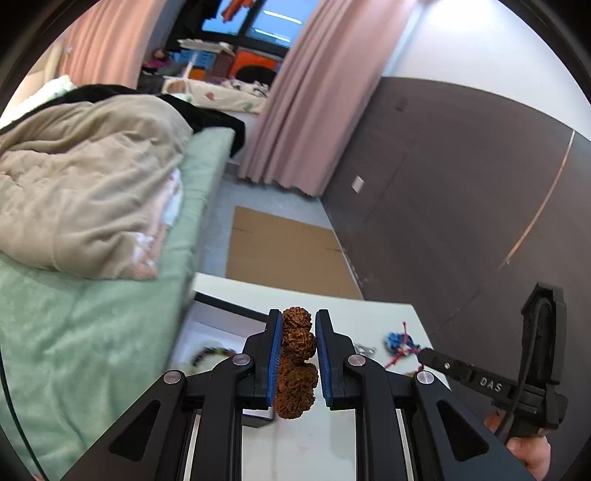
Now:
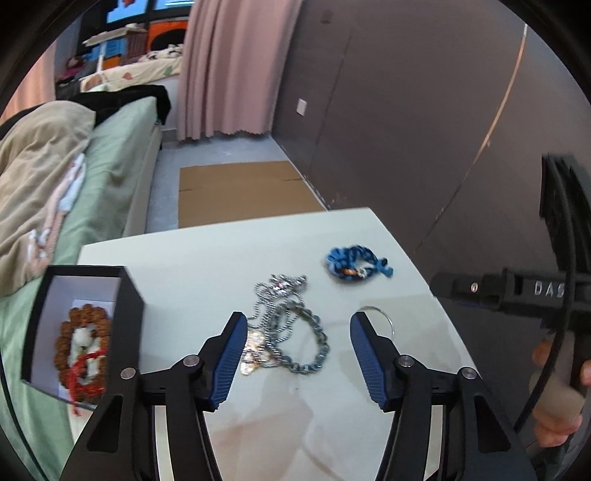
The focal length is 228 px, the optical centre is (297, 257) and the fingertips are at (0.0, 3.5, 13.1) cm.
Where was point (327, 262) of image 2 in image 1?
[385, 341]
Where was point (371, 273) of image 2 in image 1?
[409, 353]
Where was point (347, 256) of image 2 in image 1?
[399, 339]
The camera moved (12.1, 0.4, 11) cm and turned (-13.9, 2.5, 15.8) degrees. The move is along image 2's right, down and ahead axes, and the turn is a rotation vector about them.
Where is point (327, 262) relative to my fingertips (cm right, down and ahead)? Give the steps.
In image 1: (385, 341)
Lens distortion: too large to triangulate
Depth by eye ~ 26.3 cm
Right of the camera = (x - centre x) * depth / focal length = (327 - 297) * 26.3 / 228 = 3.5 cm
Down from the camera = (y - centre y) * depth / focal length = (262 - 257) * 26.3 / 228 = 0.6 cm
From the fingertips = (right, down, depth) - fingertips = (3.5, 0.6, 26.3) - (0.0, 3.5, 13.1) = (3.5, -2.9, 13.2) cm
Between the fingers? no
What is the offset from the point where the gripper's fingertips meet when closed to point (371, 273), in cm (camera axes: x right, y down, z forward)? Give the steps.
In image 1: (409, 353)
Lens distortion: too large to triangulate
Depth by eye ~ 26.5 cm
Right of the camera ~ 8.9 cm
Down from the camera ~ 2.0 cm
From the fingertips = (right, down, depth) - fingertips = (8.9, 2.0, 26.5) - (0.0, 3.5, 13.1) = (8.9, -1.5, 13.4) cm
Between the fingers? no
